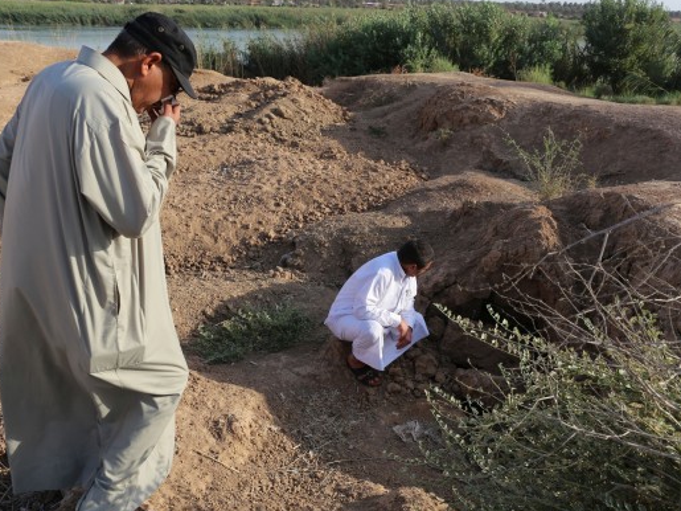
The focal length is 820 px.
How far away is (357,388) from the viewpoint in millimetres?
4449

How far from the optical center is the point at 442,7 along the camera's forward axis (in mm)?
14954

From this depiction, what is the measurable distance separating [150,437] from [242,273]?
3.46 m

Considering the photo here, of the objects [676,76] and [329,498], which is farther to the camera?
[676,76]

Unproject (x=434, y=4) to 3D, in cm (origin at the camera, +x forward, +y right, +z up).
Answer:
(1534, 175, 468)

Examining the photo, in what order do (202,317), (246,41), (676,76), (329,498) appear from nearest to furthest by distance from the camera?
(329,498) → (202,317) → (676,76) → (246,41)

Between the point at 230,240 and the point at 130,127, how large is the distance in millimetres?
4249

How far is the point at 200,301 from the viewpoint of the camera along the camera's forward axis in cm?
538

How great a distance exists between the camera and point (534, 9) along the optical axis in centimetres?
6774

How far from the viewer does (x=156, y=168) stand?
244 centimetres

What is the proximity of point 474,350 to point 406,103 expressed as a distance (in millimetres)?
5558

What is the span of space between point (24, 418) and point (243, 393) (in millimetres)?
1491

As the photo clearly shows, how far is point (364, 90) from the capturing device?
1093 centimetres

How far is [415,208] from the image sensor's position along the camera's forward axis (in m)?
6.59

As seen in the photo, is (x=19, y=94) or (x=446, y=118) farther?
(x=19, y=94)

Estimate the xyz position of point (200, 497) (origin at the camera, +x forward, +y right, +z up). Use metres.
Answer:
(3.27, -0.55, -0.95)

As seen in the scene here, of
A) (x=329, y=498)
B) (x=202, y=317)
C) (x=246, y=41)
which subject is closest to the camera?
(x=329, y=498)

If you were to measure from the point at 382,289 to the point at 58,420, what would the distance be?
6.69ft

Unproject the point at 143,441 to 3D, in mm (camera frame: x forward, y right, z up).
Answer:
(2684, -638, -602)

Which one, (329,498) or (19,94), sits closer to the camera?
(329,498)

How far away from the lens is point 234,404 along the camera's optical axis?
3.97 metres

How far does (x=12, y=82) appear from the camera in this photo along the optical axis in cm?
1293

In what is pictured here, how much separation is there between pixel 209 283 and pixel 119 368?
3262 mm
